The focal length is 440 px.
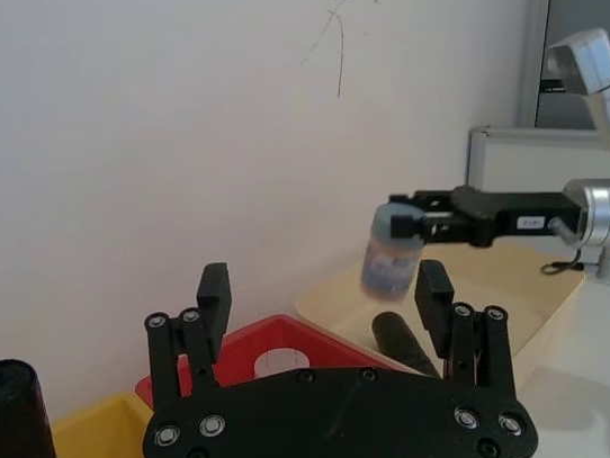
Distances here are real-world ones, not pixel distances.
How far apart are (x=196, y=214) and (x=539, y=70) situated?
3.416 feet

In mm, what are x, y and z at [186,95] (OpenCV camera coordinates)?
(-123, -140, 465)

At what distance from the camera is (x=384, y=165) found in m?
0.766

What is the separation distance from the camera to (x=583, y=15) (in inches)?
41.57

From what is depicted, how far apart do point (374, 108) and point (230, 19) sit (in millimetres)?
300

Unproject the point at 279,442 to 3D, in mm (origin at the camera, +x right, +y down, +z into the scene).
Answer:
(-6, 50, 104)

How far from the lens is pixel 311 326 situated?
53.2 centimetres

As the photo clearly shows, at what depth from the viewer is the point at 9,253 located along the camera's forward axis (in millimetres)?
365

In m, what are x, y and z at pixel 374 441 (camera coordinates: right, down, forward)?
(0.016, 0.050, 0.104)

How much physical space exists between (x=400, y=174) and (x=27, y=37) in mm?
602

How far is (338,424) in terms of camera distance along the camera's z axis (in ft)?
0.355

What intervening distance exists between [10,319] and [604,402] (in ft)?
2.152

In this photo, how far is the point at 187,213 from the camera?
0.491m

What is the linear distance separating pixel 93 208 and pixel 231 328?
0.231 m

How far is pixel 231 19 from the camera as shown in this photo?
0.490 metres

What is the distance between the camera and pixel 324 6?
594 mm

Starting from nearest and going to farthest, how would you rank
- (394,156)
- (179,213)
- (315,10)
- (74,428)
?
(74,428) < (179,213) < (315,10) < (394,156)

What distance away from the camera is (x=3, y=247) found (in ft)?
1.184

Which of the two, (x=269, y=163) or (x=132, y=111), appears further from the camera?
(x=269, y=163)

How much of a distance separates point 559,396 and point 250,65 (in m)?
0.560

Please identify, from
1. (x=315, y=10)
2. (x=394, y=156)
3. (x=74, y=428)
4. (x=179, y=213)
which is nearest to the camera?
(x=74, y=428)

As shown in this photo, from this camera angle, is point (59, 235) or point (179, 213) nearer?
point (59, 235)

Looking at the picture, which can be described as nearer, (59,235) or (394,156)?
(59,235)
